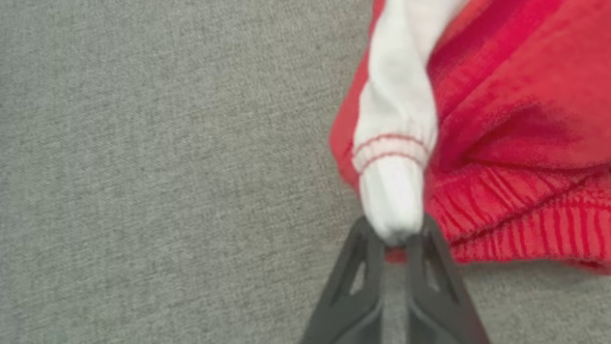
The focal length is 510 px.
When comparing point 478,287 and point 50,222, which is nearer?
point 478,287

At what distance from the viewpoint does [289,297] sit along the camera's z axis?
0.137 m

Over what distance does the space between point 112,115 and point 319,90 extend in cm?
7.1

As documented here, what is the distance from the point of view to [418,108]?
0.097m

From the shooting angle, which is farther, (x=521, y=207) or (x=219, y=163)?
(x=219, y=163)

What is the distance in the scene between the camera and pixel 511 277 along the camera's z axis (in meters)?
0.126

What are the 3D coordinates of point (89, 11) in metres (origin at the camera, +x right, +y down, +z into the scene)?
(-0.083, -0.062, 0.213)

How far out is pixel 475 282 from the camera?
128mm

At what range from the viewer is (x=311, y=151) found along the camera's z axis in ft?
0.517

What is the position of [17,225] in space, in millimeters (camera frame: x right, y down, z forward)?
(-88, 17, 168)

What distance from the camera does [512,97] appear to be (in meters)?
0.104

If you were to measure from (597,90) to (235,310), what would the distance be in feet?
0.344

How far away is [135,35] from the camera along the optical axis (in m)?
0.200

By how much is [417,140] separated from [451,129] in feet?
0.058

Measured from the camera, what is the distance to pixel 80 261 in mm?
157

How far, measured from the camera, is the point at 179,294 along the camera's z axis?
145 mm

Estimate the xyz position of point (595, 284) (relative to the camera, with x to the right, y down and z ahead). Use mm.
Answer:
(75, 29, 121)

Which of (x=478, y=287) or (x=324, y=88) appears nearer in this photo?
(x=478, y=287)

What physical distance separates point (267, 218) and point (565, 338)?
8.7 centimetres

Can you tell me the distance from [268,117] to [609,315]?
0.377 ft

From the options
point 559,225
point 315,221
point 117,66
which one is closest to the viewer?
point 559,225

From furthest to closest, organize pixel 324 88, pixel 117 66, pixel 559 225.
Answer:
1. pixel 117 66
2. pixel 324 88
3. pixel 559 225

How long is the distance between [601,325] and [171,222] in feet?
0.401
